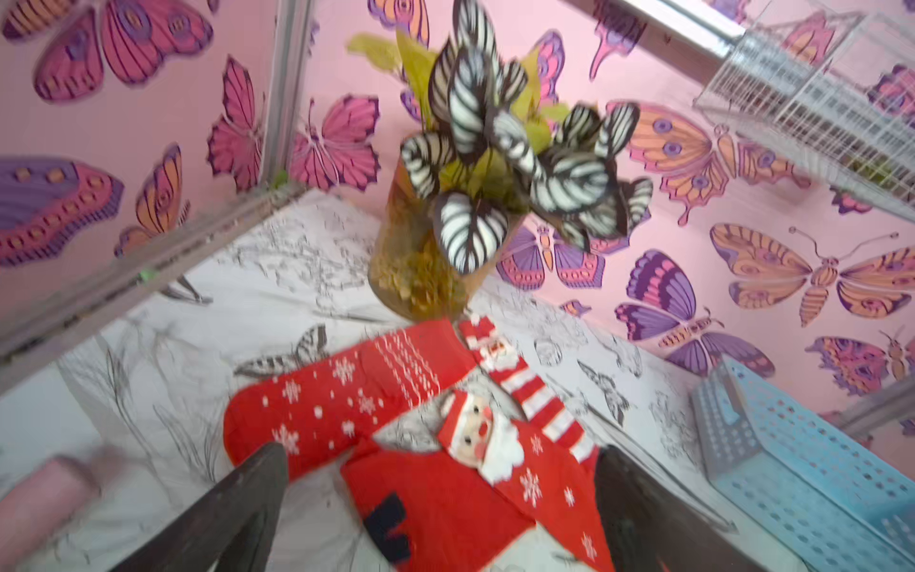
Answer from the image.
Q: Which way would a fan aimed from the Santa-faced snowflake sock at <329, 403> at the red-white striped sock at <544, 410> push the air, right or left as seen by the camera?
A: Right.
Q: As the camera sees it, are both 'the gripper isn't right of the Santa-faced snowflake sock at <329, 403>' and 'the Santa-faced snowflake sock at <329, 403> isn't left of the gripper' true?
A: No.
